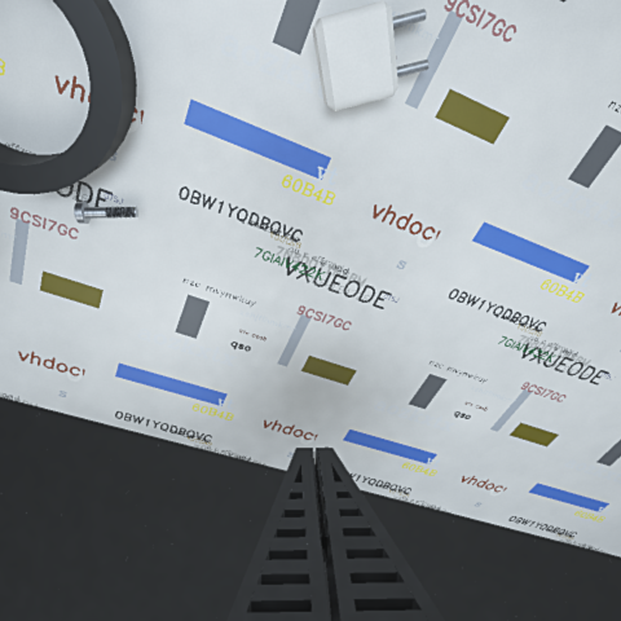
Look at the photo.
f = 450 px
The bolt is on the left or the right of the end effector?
left

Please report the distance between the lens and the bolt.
9.1 inches

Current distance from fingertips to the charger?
6.4 inches

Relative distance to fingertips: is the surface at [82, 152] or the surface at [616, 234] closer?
the surface at [82, 152]

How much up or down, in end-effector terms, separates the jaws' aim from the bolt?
up by 1.7 inches

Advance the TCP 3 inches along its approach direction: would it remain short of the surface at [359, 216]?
yep

